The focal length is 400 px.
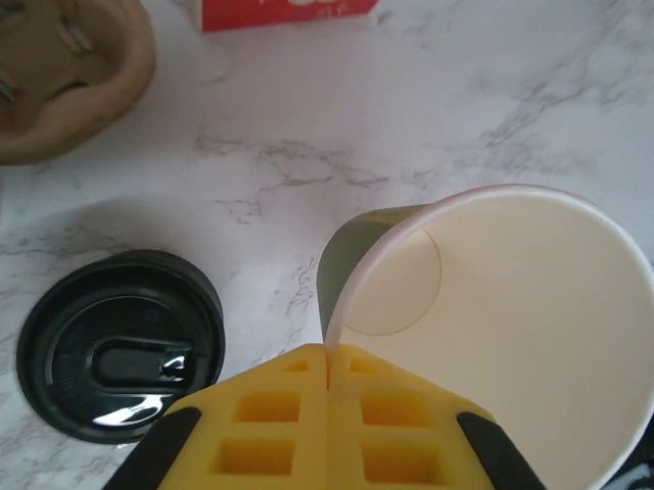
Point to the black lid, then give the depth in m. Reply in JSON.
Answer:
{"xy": [119, 346], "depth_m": 0.173}

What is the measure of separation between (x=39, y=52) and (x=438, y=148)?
0.790 feet

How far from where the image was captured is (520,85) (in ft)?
0.968

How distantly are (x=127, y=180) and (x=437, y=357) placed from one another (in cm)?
19.1

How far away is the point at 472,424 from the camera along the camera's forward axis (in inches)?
2.36

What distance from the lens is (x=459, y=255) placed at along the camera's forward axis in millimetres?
166

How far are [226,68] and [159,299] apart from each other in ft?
0.471

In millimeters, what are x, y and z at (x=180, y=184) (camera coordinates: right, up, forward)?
(-86, 35, 236)

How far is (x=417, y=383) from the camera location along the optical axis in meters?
0.073

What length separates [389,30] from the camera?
0.264m

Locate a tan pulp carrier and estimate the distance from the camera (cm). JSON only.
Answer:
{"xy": [62, 72], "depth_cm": 20.6}

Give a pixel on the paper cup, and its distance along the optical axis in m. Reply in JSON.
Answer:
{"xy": [511, 337], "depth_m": 0.143}

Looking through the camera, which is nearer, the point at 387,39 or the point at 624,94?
the point at 387,39

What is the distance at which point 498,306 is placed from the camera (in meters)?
0.150

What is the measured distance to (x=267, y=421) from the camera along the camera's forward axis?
7.2 centimetres

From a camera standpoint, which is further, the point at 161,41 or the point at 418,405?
the point at 161,41

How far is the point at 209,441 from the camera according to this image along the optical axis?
0.056m

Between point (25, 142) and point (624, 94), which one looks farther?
point (624, 94)

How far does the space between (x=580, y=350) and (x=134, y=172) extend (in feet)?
0.750

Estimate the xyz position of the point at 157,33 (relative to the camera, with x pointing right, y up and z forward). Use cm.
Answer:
(-9.6, 12.0, 22.7)
